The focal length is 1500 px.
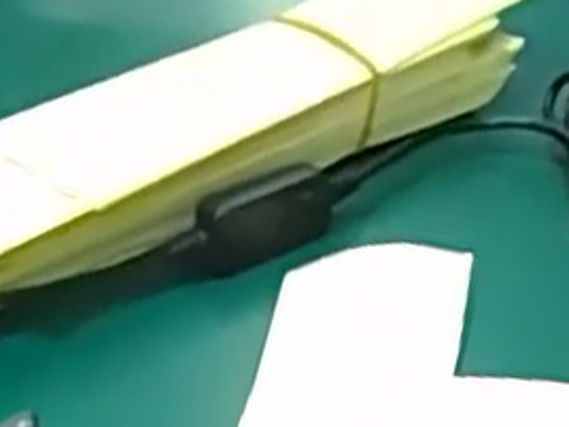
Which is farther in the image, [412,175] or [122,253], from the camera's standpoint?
[412,175]

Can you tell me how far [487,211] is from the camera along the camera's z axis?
0.47 metres

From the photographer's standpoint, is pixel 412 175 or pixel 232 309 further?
pixel 412 175

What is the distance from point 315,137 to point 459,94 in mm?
64

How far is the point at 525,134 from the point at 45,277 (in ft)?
0.55

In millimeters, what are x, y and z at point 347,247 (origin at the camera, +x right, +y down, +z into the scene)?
(18, 10, 442)

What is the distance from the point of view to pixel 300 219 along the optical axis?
0.45m

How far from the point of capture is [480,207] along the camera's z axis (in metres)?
0.48

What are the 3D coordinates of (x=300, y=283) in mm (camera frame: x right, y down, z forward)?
(5, 20, 427)

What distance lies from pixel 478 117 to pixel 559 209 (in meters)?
0.05

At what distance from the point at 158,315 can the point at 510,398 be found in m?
0.10

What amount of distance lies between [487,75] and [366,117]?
5.2 centimetres

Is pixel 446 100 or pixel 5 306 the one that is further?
pixel 446 100

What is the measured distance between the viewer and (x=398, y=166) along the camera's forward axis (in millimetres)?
481

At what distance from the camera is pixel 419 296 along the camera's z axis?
0.42 metres

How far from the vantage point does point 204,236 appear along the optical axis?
435mm

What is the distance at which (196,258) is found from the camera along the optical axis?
438mm

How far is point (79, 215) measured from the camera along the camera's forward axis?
1.343 ft

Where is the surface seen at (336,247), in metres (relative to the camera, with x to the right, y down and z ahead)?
(0.015, 0.010, 0.446)

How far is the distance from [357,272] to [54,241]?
3.41 inches

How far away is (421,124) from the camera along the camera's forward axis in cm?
49.4
